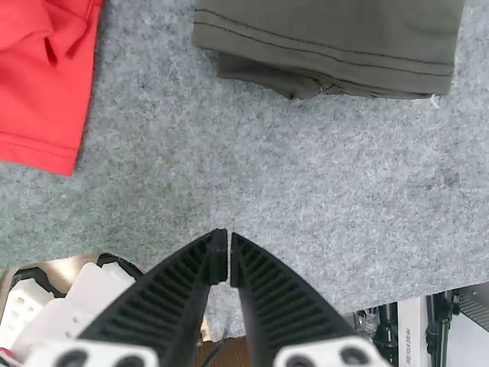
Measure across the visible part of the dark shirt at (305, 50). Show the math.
Physical size ~ 14.2 cm
Edge pixels: (210, 50), (454, 50)
Size in pixels = 454 - 210 = 244 px
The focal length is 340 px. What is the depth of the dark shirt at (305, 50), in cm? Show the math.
Distance = focal length * physical size / size in pixels = 340 * 14.2 / 244 = 19.8 cm
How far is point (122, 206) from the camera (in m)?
0.234
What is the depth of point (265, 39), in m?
0.196
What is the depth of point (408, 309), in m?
1.107
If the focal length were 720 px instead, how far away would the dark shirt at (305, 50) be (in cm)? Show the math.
Distance = focal length * physical size / size in pixels = 720 * 14.2 / 244 = 41.9 cm
